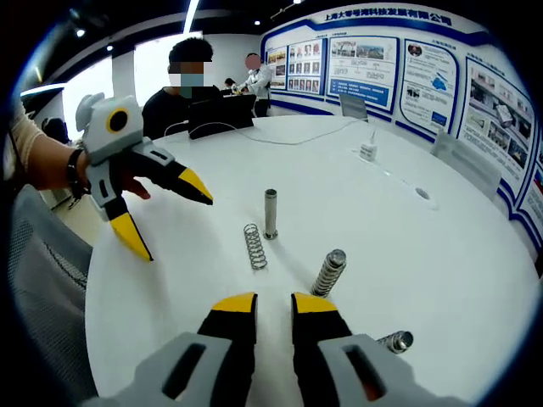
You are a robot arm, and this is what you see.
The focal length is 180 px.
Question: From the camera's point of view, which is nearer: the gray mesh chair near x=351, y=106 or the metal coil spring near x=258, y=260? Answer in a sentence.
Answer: Checking the gray mesh chair near x=351, y=106 against the metal coil spring near x=258, y=260, the one with less depth is the metal coil spring.

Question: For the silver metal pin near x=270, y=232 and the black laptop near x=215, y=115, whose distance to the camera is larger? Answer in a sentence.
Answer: When the silver metal pin near x=270, y=232 and the black laptop near x=215, y=115 are compared by camera distance, the farther is the black laptop.

